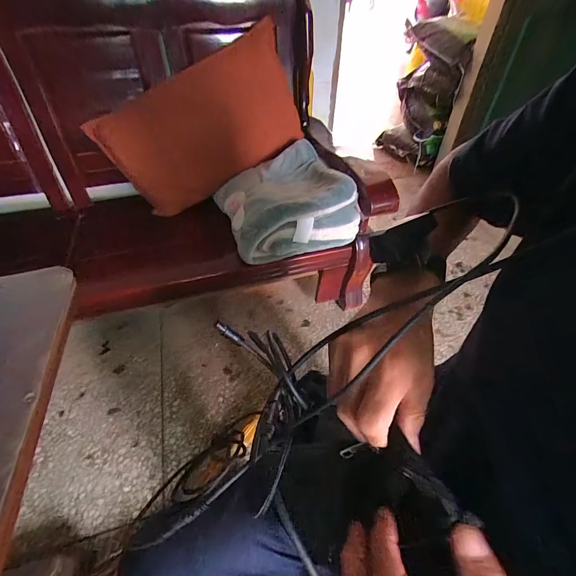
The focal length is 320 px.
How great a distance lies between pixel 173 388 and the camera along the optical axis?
1.04 metres

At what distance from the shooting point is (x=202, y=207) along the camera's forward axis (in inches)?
45.80

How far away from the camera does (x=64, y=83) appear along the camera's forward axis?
3.490 ft

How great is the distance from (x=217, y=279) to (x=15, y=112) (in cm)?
83.6

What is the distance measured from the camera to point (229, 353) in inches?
44.52

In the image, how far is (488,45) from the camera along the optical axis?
5.236ft

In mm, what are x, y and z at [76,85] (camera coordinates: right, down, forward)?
(-716, -683, 1088)

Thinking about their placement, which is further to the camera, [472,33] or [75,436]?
[472,33]

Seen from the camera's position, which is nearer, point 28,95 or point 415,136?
point 28,95

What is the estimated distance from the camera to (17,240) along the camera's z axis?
51.09 inches

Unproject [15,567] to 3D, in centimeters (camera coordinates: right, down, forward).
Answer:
(-54.2, 55.6, 64.1)

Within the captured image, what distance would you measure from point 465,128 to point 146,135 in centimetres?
178.4

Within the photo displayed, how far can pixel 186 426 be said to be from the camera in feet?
3.11

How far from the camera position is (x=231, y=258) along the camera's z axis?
0.99 m

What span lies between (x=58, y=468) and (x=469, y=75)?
95.15 inches

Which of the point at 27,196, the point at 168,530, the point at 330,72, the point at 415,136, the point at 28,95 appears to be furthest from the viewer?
the point at 415,136

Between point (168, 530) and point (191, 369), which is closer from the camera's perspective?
point (168, 530)

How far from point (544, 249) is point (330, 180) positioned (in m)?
0.65

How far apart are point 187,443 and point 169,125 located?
3.474 ft

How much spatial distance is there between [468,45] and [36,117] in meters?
1.94

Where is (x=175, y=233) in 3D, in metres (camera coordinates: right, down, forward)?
(-0.360, -0.175, 1.029)

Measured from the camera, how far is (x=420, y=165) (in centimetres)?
207.9

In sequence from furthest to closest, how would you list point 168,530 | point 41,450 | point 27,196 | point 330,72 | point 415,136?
point 415,136 → point 330,72 → point 27,196 → point 41,450 → point 168,530
